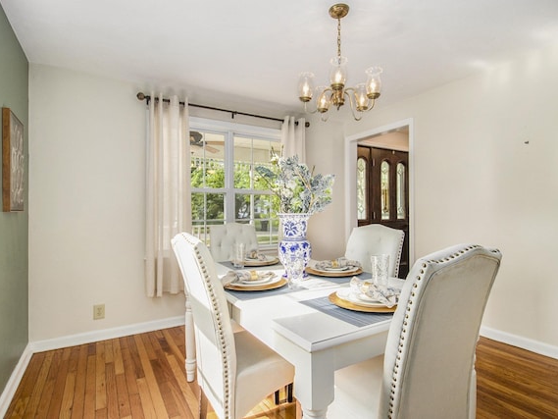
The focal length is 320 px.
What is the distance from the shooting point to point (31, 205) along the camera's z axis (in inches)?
104

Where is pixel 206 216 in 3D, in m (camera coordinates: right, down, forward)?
(-0.79, 0.08, 3.50)

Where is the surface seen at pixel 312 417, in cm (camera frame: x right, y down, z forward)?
(11, 67, 104)

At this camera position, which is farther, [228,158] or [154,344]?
[228,158]

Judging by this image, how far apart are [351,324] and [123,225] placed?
100 inches

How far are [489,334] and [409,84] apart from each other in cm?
242

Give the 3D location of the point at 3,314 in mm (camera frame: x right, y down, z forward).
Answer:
(-1670, 636, 1934)

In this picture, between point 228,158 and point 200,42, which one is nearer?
point 200,42

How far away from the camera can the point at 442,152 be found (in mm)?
3221

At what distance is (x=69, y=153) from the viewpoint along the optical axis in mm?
2790

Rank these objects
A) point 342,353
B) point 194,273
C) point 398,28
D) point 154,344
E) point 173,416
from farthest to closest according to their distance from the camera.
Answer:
point 154,344 > point 398,28 > point 173,416 > point 194,273 > point 342,353

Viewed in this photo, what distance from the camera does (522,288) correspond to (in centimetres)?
267

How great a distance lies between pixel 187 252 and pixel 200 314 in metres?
0.31

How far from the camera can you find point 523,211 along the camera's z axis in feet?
8.71

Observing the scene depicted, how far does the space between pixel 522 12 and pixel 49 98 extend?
3.56 m

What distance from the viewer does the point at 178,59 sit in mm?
2625

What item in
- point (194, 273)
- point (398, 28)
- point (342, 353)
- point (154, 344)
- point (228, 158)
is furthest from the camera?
point (228, 158)

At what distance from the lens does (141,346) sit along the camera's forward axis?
2.71m

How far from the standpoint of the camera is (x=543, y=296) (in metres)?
2.54

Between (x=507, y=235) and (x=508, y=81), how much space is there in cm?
131

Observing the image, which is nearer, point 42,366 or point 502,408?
point 502,408

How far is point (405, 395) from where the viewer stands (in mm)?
956

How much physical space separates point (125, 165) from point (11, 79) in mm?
1056
